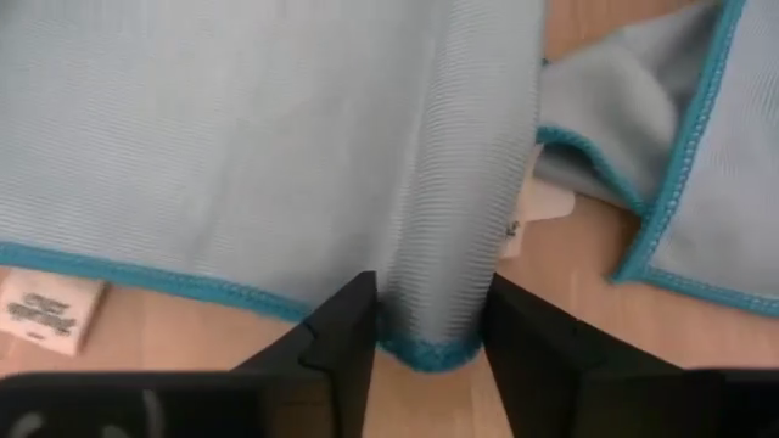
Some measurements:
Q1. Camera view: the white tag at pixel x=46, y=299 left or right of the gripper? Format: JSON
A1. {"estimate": "left"}

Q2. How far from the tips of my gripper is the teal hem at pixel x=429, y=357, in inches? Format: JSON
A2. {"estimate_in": 0.7}

